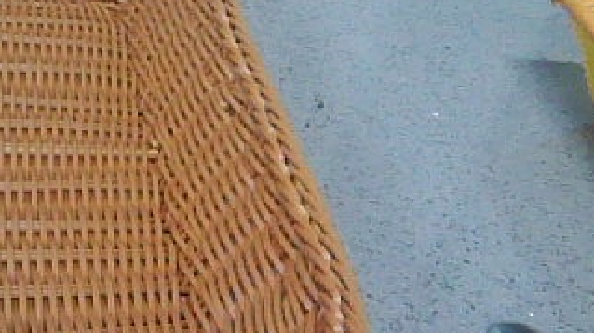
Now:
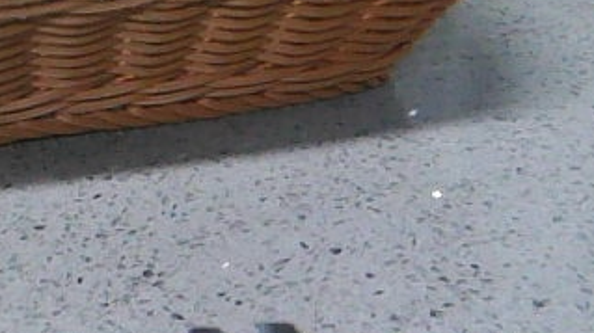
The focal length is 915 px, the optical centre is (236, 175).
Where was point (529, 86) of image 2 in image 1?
out of view
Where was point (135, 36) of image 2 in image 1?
out of view
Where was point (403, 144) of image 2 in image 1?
out of view
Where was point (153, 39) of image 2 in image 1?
out of view
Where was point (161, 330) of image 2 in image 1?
out of view
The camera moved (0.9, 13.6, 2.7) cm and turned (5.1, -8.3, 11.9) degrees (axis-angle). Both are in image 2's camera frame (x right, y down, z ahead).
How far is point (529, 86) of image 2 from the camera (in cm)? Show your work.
Match in image 1: out of view, so can't triangulate
Depth ≈ 28.4 cm
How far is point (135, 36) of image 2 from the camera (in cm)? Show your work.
Match in image 1: out of view, so can't triangulate
Depth ≈ 22.7 cm
